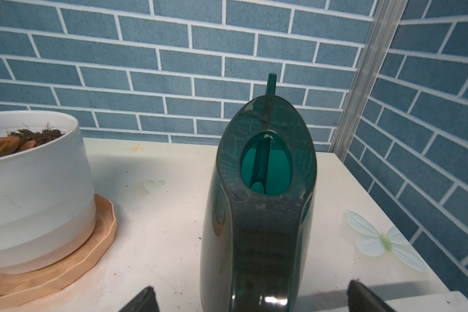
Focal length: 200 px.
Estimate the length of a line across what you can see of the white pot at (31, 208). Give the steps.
Physical span ≈ 15.9 cm
Endpoints: (31, 111), (31, 270)
Span in the image = 270 - 111 = 159 px
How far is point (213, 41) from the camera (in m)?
0.374
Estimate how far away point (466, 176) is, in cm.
26.0
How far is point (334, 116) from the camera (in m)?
0.489
